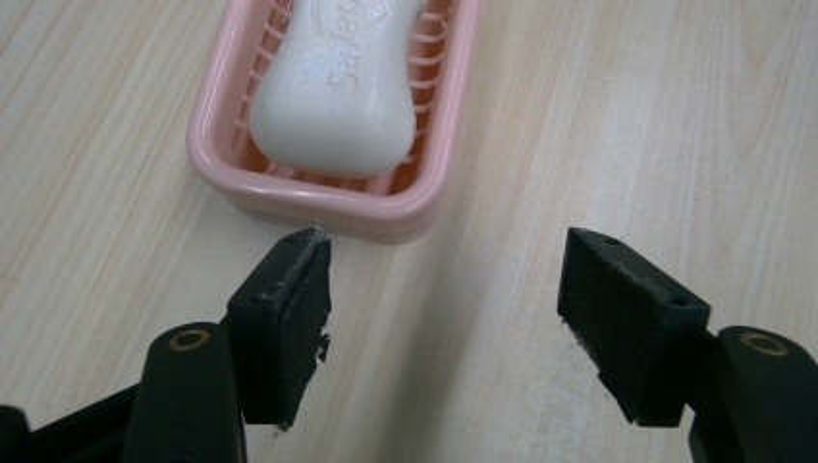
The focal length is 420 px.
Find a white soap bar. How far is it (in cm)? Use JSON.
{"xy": [330, 110], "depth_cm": 11.9}
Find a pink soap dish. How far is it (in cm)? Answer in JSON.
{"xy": [379, 207], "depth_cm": 12.7}
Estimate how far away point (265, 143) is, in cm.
12.5
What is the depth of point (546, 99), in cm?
17.1
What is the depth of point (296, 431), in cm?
14.5
